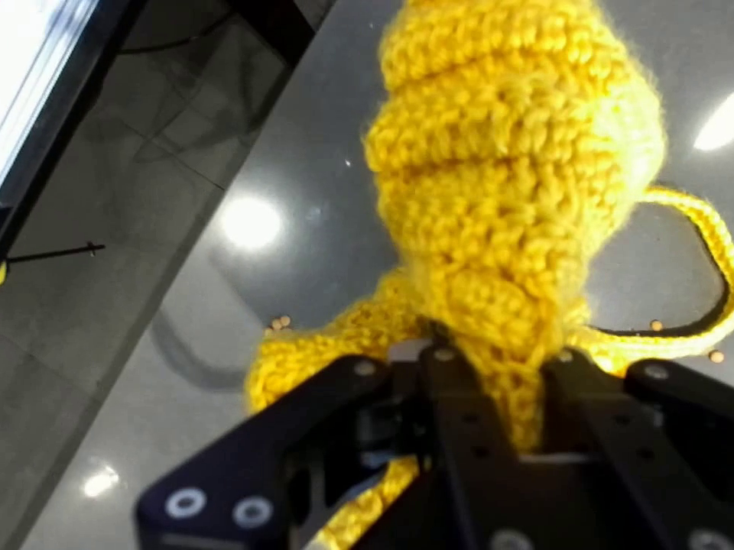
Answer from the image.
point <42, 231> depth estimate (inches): 51.8
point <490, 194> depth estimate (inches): 5.0
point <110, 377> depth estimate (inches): 53.1
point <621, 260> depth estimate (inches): 11.2
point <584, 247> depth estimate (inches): 5.1
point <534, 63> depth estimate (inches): 5.1
